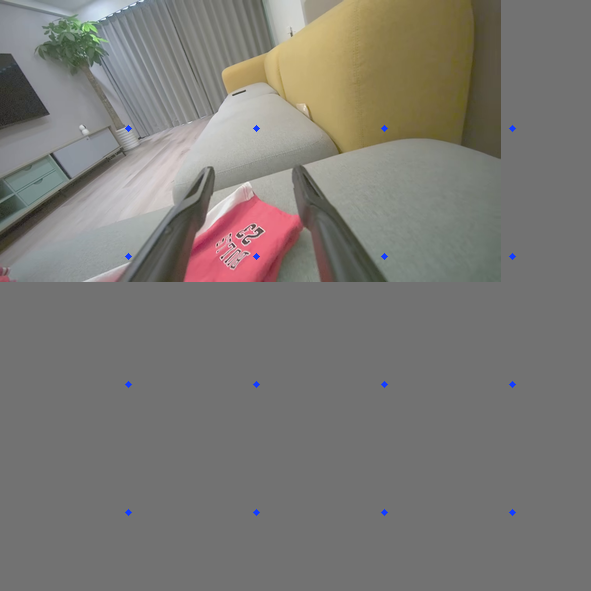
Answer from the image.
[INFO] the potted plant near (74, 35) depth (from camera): 2.40 m
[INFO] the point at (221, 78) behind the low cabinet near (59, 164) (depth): 1.55 m
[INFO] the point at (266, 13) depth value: 2.96 m
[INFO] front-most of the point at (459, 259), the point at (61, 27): the point at (459, 259)
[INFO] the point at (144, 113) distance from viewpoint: 3.65 m
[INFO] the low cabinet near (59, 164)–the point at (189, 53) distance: 2.48 m
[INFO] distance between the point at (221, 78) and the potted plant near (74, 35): 2.06 m
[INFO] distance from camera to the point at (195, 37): 3.17 m
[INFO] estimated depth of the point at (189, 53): 3.26 m
